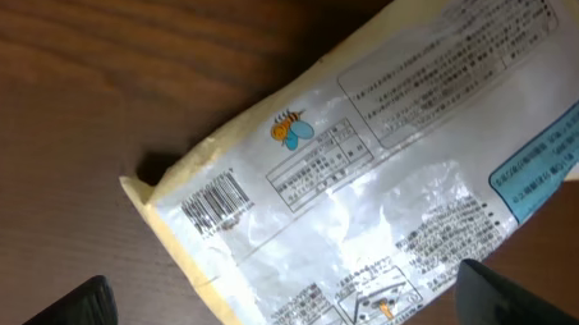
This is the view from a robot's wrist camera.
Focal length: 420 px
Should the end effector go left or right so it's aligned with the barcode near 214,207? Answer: left
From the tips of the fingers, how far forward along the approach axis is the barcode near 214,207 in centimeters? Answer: 7.3cm
